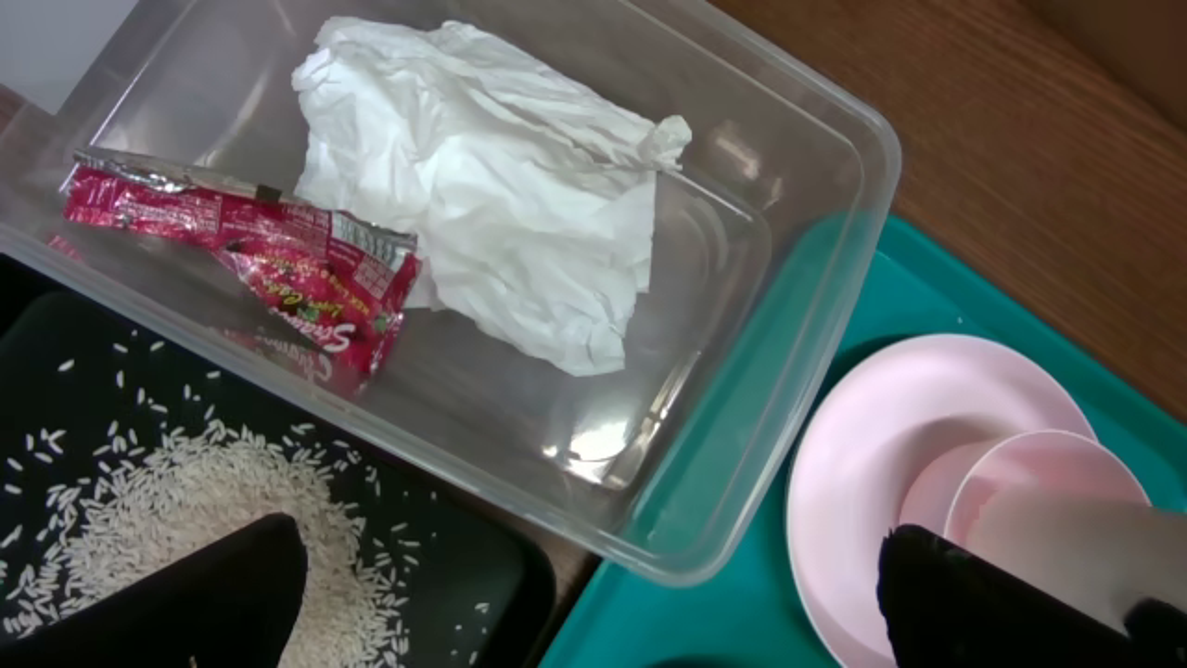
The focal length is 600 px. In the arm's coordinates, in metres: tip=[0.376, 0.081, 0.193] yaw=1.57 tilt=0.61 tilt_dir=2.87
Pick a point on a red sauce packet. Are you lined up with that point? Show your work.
Red sauce packet: pixel (262, 262)
Going straight down, the gripper lands at: (515, 460)
Error right in the image ≈ -0.112 m
Error up in the image ≈ 0.084 m
Image right, in the arm's axes = (cos(yaw), sin(yaw)) = (cos(1.57), sin(1.57)) = (0.001, 1.000)
Image up, in the arm's axes = (-sin(yaw), cos(yaw)) = (-1.000, 0.001)
Move = error right × image right + error up × image up = -0.112 × (0.001, 1.000) + 0.084 × (-1.000, 0.001) = (-0.084, -0.112) m
Goal = tip + move = (0.376, 0.081) + (-0.084, -0.112) = (0.292, -0.031) m
Distance to move = √((-0.084)² + (-0.112)²) = 0.140 m
Lined up (within 0.02 m)? 0.140 ≥ 0.02, so no
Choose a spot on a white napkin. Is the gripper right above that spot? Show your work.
White napkin: pixel (492, 186)
Going straight down, the gripper lands at: (515, 460)
Error right in the image ≈ -0.016 m
Error up in the image ≈ 0.123 m
Image right, in the arm's axes = (cos(yaw), sin(yaw)) = (cos(1.57), sin(1.57)) = (0.001, 1.000)
Image up, in the arm's axes = (-sin(yaw), cos(yaw)) = (-1.000, 0.001)
Move = error right × image right + error up × image up = -0.016 × (0.001, 1.000) + 0.123 × (-1.000, 0.001) = (-0.123, -0.016) m
Goal = tip + move = (0.376, 0.081) + (-0.123, -0.016) = (0.253, 0.065) m
Distance to move = √((-0.123)² + (-0.016)²) = 0.124 m
Lined up (within 0.02 m)? 0.124 ≥ 0.02, so no
